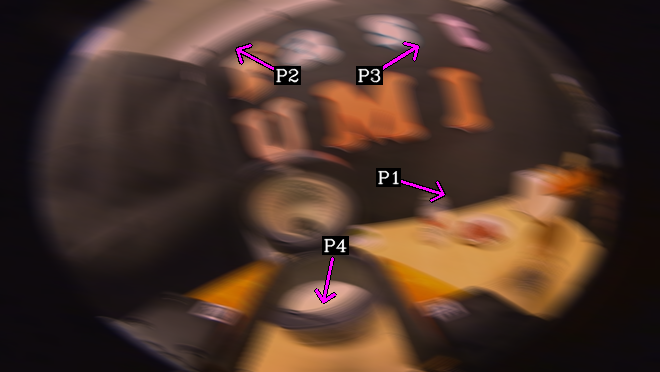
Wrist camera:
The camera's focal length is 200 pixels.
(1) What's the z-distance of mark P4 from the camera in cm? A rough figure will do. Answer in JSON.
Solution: {"result_cm": 37}
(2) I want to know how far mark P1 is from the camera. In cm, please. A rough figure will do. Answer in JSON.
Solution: {"result_cm": 74}
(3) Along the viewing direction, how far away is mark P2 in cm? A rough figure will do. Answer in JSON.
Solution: {"result_cm": 78}
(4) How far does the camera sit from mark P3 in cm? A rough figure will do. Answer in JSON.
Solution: {"result_cm": 56}
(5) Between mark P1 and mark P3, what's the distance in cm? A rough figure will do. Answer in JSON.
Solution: {"result_cm": 75}
